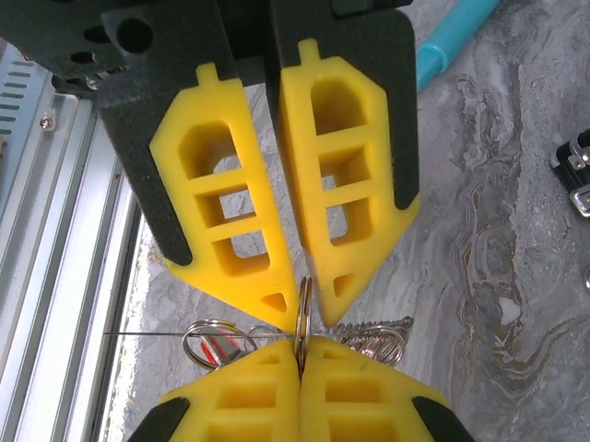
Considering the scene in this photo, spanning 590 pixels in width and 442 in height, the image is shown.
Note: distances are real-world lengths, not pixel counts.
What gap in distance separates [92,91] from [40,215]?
109 mm

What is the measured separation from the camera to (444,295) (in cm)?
28.3

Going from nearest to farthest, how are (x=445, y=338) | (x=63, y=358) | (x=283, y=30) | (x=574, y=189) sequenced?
(x=283, y=30) → (x=63, y=358) → (x=445, y=338) → (x=574, y=189)

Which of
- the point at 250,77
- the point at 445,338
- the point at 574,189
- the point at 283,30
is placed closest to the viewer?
the point at 283,30

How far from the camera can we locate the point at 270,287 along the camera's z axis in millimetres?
82

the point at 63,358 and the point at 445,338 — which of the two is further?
the point at 445,338

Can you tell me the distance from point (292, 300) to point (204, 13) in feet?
0.20

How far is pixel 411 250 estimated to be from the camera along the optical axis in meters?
0.29

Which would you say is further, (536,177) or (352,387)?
(536,177)

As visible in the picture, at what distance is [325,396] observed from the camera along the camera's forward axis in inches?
2.64

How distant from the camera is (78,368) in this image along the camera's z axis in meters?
0.24

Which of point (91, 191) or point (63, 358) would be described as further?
point (91, 191)

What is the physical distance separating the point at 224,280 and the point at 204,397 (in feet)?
0.08

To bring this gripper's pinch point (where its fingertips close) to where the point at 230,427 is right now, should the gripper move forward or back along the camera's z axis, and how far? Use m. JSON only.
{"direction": "back", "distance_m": 0.034}

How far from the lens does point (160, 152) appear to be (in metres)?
0.07

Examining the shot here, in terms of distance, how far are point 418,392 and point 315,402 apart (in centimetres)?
1.9

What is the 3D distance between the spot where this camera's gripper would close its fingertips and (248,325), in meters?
0.17

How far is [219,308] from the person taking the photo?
0.26 m

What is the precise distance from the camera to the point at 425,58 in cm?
32.2

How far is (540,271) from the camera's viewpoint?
29.7 centimetres

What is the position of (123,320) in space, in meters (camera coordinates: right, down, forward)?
(-0.122, 0.070, 0.253)

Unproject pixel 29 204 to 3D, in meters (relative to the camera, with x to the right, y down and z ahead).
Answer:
(-0.202, -0.013, 0.269)

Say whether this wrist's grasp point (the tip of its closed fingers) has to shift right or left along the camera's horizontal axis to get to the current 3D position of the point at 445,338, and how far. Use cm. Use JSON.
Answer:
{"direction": "right", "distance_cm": 11.3}

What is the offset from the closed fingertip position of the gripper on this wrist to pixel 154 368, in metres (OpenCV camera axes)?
(-0.098, 0.066, 0.152)

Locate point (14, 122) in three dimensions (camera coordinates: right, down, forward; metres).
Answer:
(-0.227, -0.079, 0.287)

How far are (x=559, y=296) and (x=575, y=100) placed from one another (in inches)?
8.06

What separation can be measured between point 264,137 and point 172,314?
0.16m
